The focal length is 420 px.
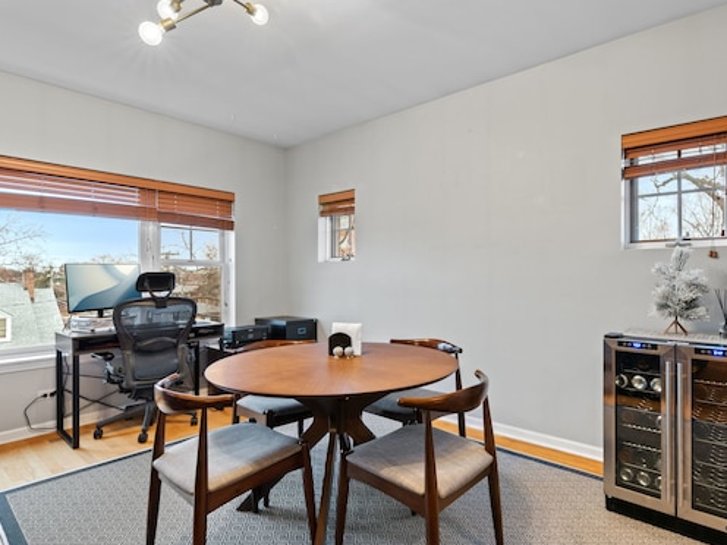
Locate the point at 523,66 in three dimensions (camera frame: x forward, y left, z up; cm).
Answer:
(283, -110, 140)

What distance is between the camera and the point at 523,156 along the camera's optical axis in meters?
2.88

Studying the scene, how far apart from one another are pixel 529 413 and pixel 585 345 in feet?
2.10

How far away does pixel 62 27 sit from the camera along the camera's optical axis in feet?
8.34

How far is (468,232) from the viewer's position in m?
3.18

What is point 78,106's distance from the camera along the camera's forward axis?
3463mm

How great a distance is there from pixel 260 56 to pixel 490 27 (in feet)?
4.71

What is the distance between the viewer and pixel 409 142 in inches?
141

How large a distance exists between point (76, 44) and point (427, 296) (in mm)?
2844

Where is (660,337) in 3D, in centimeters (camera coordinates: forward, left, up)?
(191, -142, -31)

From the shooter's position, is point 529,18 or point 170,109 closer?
point 529,18

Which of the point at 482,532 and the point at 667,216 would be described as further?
the point at 667,216

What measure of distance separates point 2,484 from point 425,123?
3643mm

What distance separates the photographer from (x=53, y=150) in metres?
3.36

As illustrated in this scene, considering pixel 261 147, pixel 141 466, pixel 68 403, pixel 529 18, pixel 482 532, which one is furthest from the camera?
pixel 261 147

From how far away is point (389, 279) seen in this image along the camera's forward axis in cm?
375

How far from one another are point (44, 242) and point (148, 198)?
82cm

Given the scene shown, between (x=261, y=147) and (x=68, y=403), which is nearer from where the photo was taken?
(x=68, y=403)

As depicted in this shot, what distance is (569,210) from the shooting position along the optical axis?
266 cm

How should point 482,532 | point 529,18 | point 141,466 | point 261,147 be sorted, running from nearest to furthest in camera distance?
point 482,532 < point 529,18 < point 141,466 < point 261,147

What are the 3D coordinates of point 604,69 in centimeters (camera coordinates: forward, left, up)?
(253, -149, 125)

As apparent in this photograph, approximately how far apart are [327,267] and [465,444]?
2.78 meters

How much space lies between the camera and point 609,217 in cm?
249
